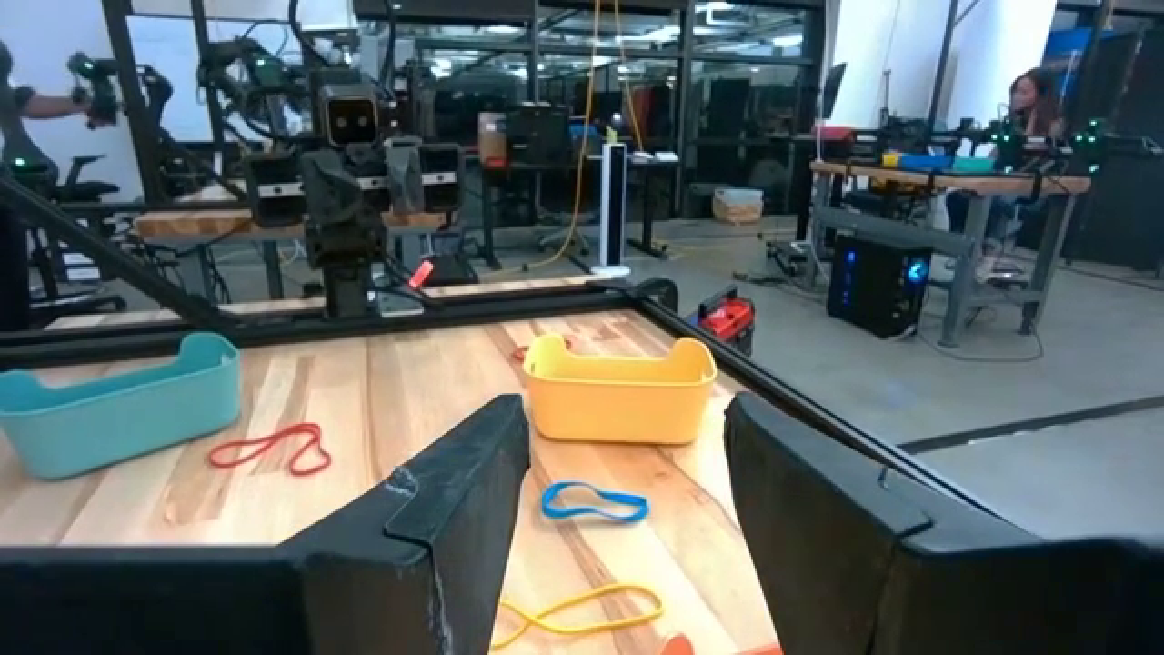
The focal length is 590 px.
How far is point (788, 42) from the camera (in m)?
4.937
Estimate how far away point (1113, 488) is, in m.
1.930
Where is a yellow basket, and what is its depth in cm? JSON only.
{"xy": [604, 399], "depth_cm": 45.7}
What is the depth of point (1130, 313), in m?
3.637
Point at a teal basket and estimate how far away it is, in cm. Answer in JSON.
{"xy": [82, 426], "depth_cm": 41.5}
